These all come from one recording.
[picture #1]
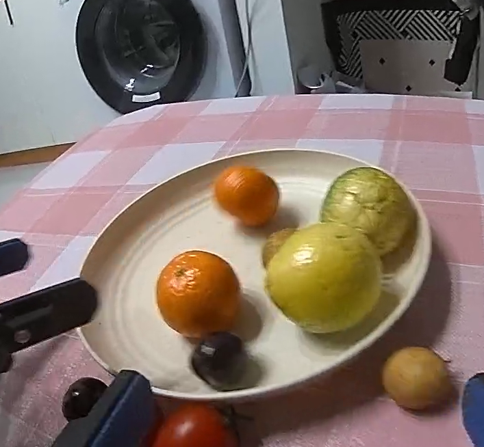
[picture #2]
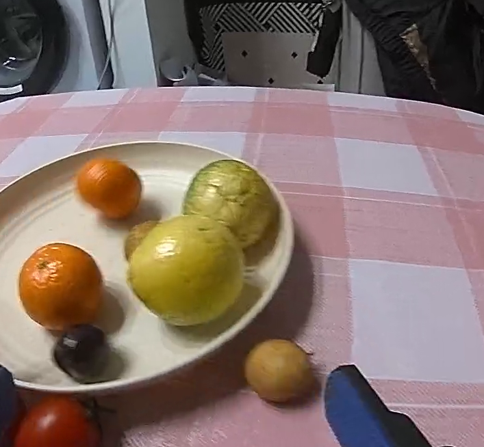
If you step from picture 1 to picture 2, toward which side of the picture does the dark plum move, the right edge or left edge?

left edge

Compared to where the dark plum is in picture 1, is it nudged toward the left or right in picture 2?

left

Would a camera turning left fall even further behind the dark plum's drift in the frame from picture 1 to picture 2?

no

